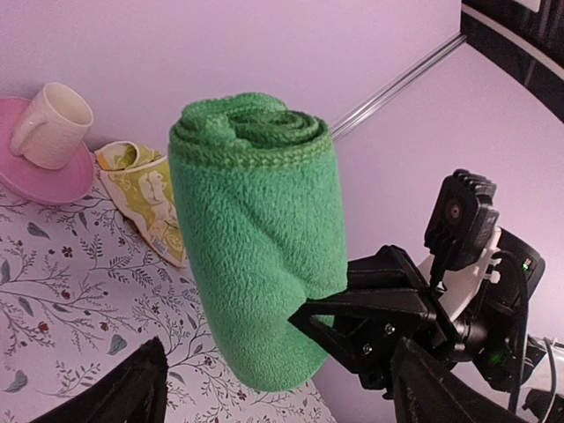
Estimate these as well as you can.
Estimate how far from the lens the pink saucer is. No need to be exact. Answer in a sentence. It's about 31 centimetres away.
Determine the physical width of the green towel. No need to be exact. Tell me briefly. roughly 6 centimetres
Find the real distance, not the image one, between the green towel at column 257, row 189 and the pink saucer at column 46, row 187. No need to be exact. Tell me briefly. Close to 37 centimetres.
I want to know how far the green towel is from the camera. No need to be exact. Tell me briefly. 9 centimetres or so.
